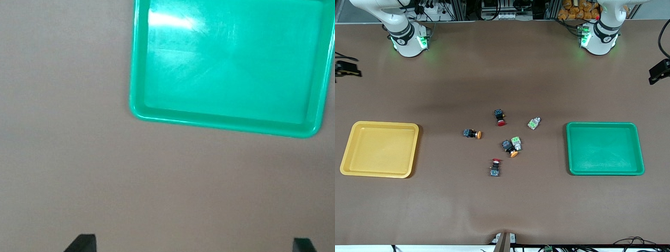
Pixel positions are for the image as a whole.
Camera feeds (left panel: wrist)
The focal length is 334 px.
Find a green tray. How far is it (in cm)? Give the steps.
Location: (234, 50)
Edge pixels: (132, 43), (330, 63)
Apparent size = √((330 - 132)² + (63 - 43)²) = 199 px
True size ≈ 33.6 cm
Depth = focal length × true size / apparent size = 334 × 33.6 / 199 = 56.4 cm
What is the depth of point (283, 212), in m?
0.65
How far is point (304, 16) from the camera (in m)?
0.56
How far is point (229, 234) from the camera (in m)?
0.66
